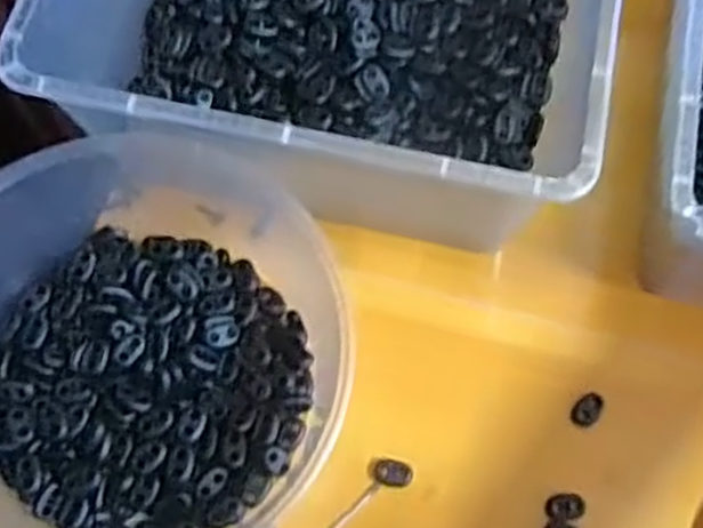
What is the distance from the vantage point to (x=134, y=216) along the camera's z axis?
0.554 m

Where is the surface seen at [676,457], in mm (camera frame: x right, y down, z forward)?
(188, 112, 504)

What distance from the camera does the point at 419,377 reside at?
1.722 feet

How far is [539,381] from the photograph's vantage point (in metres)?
0.523

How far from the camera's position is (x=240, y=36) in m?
0.544

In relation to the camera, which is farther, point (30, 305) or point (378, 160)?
point (30, 305)

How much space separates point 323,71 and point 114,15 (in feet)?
0.415

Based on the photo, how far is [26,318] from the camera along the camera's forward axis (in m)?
0.517

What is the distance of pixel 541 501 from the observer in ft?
1.640

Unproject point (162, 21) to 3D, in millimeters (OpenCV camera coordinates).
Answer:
(-119, -153, 562)

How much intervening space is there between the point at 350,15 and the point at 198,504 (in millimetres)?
302

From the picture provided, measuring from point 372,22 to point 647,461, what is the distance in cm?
30.8

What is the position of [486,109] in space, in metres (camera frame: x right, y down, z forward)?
(0.082, -0.093, 0.531)

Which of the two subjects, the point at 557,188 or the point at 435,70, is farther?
the point at 435,70

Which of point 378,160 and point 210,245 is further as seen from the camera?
point 210,245

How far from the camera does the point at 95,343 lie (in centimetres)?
50.8

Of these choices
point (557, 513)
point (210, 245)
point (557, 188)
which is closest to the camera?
point (557, 188)

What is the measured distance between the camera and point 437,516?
0.498 metres

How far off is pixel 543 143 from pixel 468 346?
0.432 feet

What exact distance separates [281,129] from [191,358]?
15.4cm

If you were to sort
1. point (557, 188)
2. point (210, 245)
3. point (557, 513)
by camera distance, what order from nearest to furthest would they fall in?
point (557, 188) < point (557, 513) < point (210, 245)

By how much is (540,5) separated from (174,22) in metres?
0.230

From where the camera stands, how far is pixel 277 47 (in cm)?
54.0
